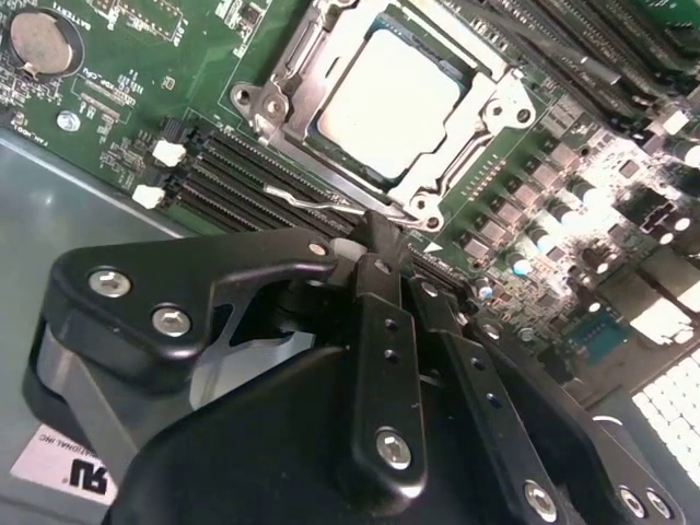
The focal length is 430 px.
I'm wondering how far point column 272, row 254 is from point column 298, row 214.
(A) 16 cm
(B) 9 cm
(B)
need distance point column 656, row 24 to point column 109, row 372
(A) 20 cm
(B) 3 cm
(C) 11 cm
(D) 6 cm
(A)
distance camera point column 109, row 372
(in cm) No need to be exact.
7 cm
Could you work out the distance between point column 523, row 50 and point column 541, row 403?
(A) 23 cm
(B) 13 cm
(C) 41 cm
(D) 74 cm
(B)
Estimate the camera's range to point column 272, row 254.
(A) 2 cm
(B) 10 cm
(C) 1 cm
(D) 5 cm
(B)
